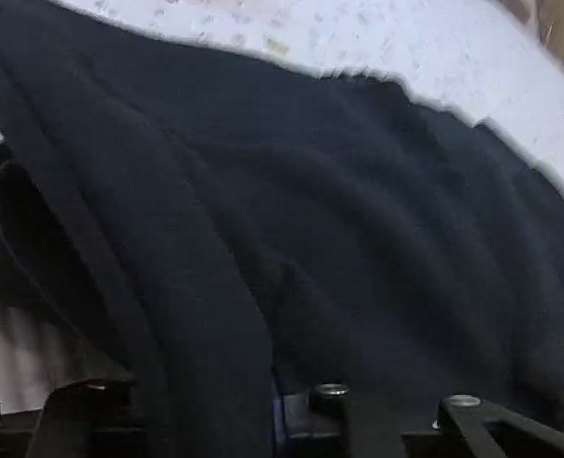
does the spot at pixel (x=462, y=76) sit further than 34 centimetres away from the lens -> yep
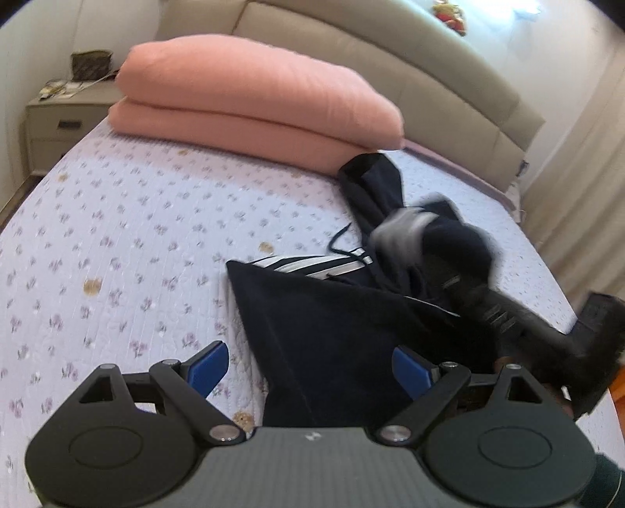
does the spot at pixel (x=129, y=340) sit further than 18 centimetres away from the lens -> yep
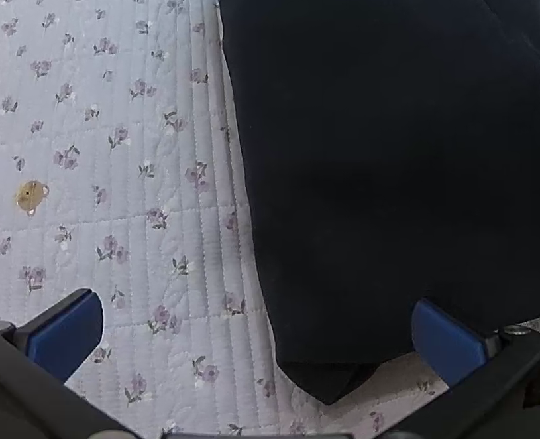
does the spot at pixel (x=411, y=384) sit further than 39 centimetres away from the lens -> nope
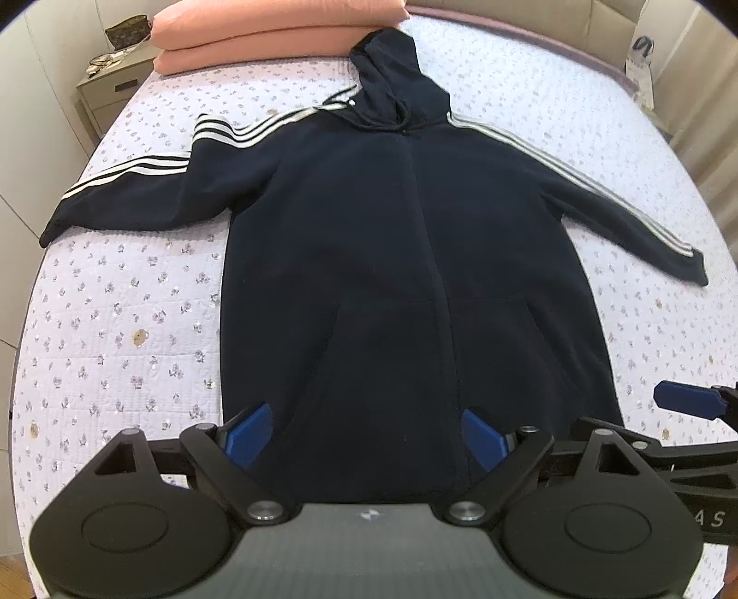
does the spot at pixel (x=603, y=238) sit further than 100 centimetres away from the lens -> nope
